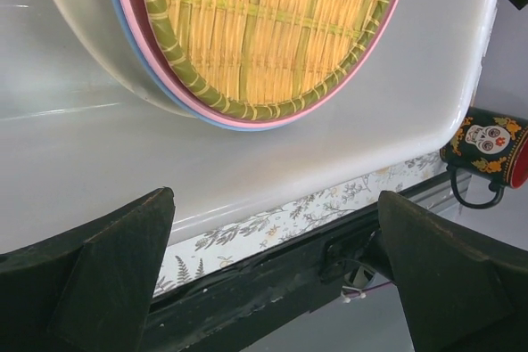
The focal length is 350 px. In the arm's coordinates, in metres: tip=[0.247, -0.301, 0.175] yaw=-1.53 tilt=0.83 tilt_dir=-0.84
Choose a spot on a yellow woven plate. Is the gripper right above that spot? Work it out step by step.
Yellow woven plate: pixel (262, 22)
Going straight down, the gripper lands at: (159, 127)
Gap right in the image ≈ 0.048 m
Gap up in the image ≈ 0.067 m
Image right, in the arm's axes = (cos(yaw), sin(yaw)) = (cos(-1.53), sin(-1.53)) = (0.041, -0.999)
Image up, in the arm's axes = (-sin(yaw), cos(yaw)) = (0.999, 0.041)
Move = gap right × image right + gap up × image up = 0.048 × (0.041, -0.999) + 0.067 × (0.999, 0.041) = (0.069, -0.045) m
Target = tip + move = (0.247, -0.301) + (0.069, -0.045) = (0.316, -0.346) m
Distance to move = √(0.069² + (-0.045)²) = 0.082 m
Lined up (within 0.02 m)? 0.082 ≥ 0.02, so no
